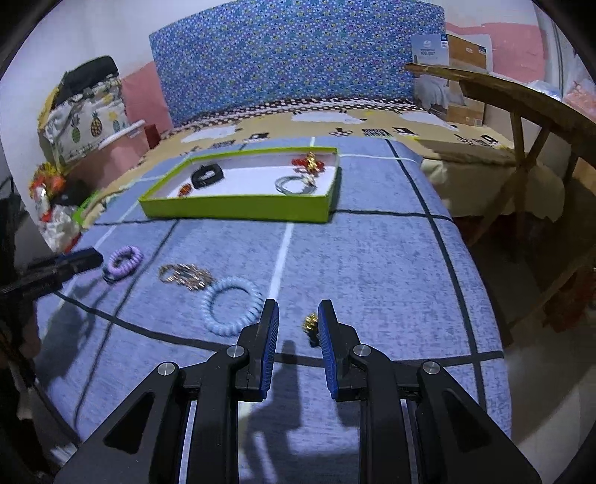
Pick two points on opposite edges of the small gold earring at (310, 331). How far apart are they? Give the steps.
Actual span: about 2.3 cm
Edge pixels: (308, 314), (312, 347)
Span in the image = sqrt((312 - 308)^2 + (347 - 314)^2) = 33 px
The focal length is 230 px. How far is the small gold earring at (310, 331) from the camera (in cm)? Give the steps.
Depth = focal length * actual span / span in the image = 230 * 2.3 / 33 = 16.0 cm
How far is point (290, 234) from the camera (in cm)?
23.1
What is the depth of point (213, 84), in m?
1.135
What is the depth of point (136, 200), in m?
0.361
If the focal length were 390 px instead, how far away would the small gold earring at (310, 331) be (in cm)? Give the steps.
Depth = focal length * actual span / span in the image = 390 * 2.3 / 33 = 27.2 cm
